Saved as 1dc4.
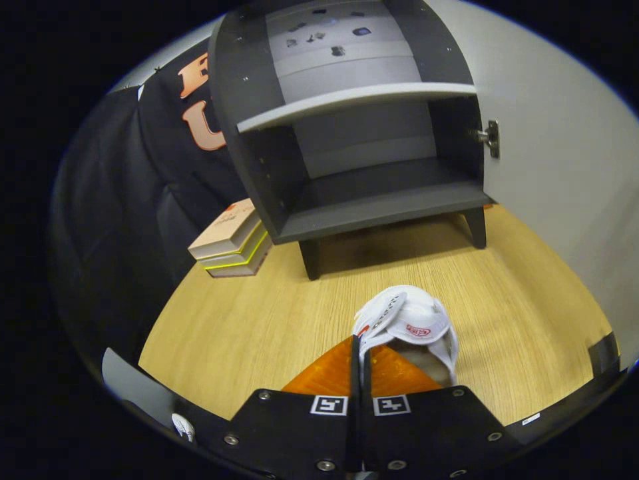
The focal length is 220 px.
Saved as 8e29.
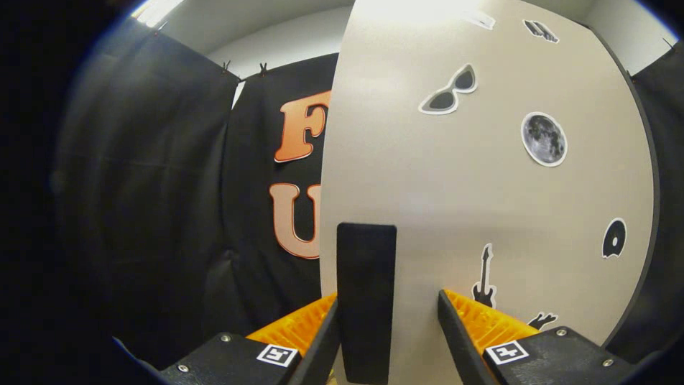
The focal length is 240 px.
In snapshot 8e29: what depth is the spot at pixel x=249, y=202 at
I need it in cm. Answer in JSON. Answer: {"answer_cm": 88.3}
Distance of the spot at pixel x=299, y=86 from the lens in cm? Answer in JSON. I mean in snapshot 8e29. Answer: {"answer_cm": 89.4}
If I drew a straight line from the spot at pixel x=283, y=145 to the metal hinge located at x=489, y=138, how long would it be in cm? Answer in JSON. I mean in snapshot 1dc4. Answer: {"answer_cm": 34.9}
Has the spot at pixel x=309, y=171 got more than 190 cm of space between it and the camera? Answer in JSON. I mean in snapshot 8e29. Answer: {"answer": false}
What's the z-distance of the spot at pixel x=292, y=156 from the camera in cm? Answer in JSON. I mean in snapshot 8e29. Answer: {"answer_cm": 83.1}
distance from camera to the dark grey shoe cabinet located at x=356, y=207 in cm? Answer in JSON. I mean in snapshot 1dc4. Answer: {"answer_cm": 31.4}
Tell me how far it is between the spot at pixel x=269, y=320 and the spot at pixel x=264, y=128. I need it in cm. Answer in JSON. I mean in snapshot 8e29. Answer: {"answer_cm": 89.4}
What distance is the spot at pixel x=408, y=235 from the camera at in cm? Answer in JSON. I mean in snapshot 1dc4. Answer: {"answer_cm": 38.9}
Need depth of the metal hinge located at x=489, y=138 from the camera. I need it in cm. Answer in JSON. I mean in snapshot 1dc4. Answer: {"answer_cm": 17.6}
